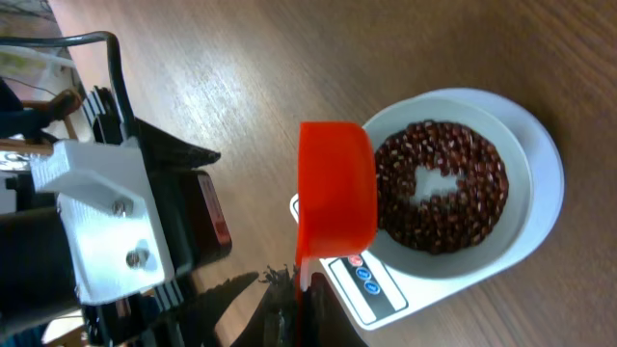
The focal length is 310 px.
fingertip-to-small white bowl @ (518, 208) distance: 165 mm
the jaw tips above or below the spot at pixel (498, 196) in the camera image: below
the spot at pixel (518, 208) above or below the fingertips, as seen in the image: above
